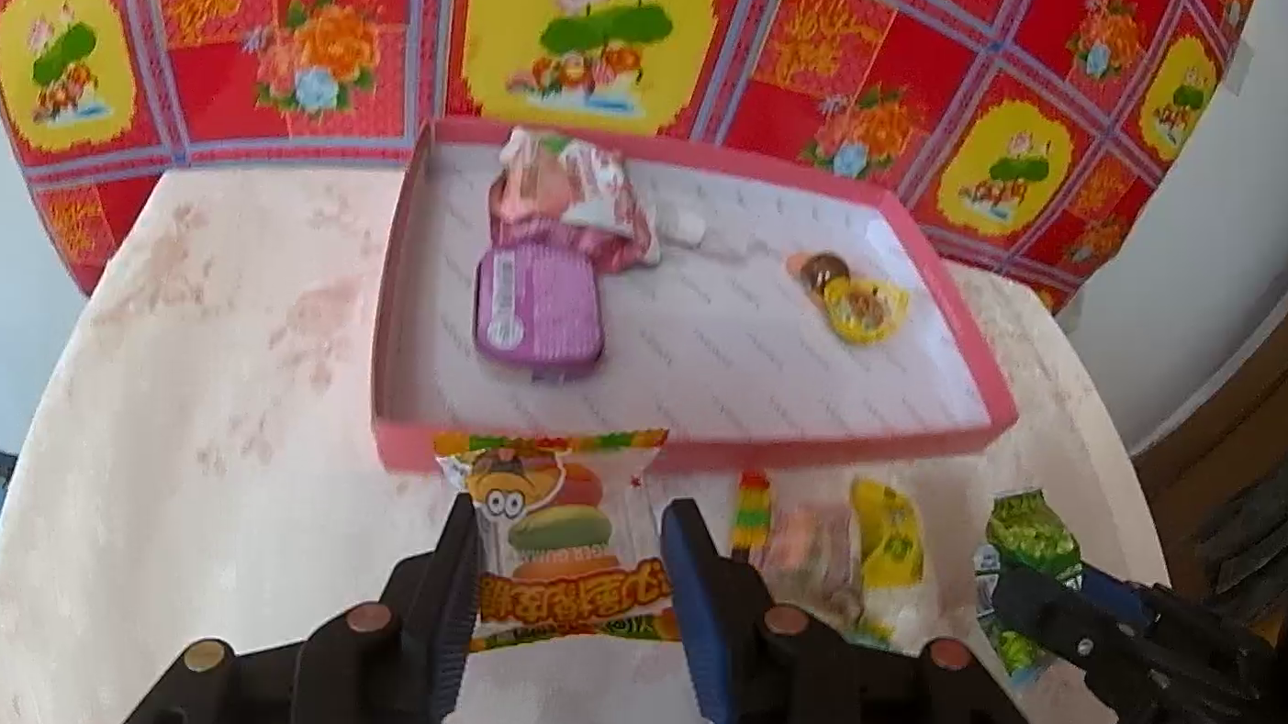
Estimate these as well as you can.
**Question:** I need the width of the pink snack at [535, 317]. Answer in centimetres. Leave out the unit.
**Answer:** 4.6

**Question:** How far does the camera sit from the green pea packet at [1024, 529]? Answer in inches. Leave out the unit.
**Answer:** 5.0

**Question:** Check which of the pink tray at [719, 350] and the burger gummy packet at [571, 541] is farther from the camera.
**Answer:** pink tray

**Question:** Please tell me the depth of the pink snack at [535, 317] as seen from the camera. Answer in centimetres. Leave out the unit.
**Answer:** 20.2

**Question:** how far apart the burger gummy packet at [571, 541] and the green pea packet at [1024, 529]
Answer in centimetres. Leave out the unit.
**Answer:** 14.2

